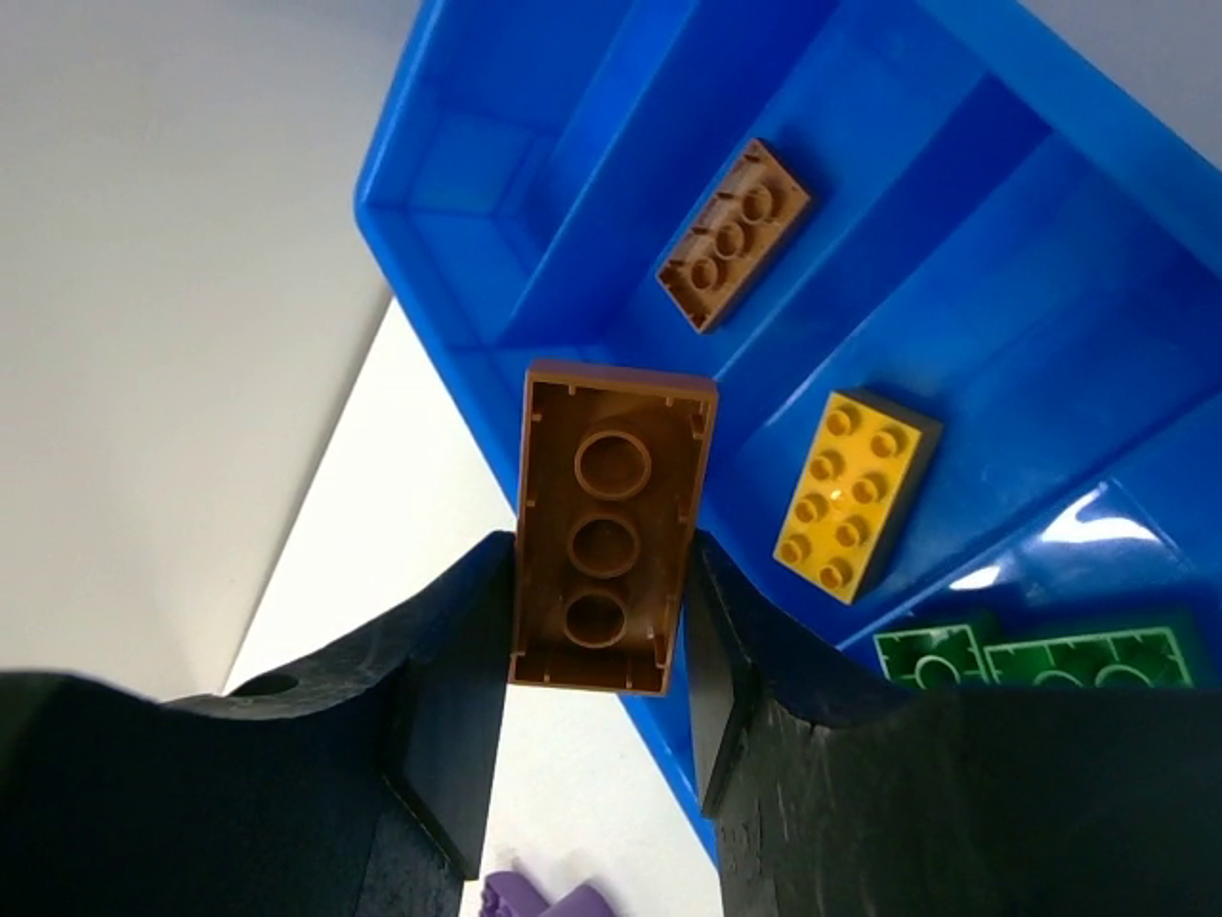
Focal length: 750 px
Suppose the image is rotated so its left edge becomes the top edge. Would the yellow brick at (871, 447) be below or above the small brown plastic brick at (613, 438)? below
If the yellow brick at (871, 447) were slid straight toward the small brown plastic brick at (613, 438), would it move right or left across the image? left
